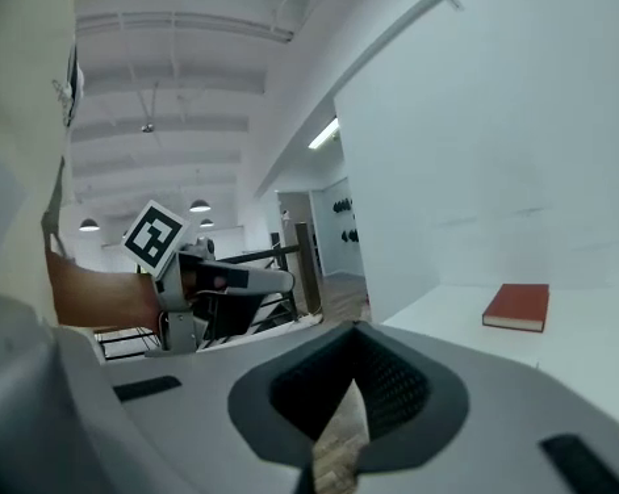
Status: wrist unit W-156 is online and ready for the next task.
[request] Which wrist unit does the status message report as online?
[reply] W-156
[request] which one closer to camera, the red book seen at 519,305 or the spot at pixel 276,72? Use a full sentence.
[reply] Of the red book seen at 519,305 and the spot at pixel 276,72, the shallower in depth is the red book seen at 519,305.
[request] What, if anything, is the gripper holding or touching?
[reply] A pointed, brownish, flat object
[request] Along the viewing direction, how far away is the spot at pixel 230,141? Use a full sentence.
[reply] The spot at pixel 230,141 appears at a camera distance of 4.19 m.
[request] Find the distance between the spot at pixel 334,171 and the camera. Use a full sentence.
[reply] The depth of the spot at pixel 334,171 is 4.49 m.
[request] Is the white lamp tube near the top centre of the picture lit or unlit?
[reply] Lit
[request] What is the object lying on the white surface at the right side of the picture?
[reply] It is a closed book with a red cover.
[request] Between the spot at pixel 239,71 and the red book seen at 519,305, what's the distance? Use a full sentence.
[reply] Measured in 3D, the distance from the spot at pixel 239,71 to the red book seen at 519,305 is 3.69 m.
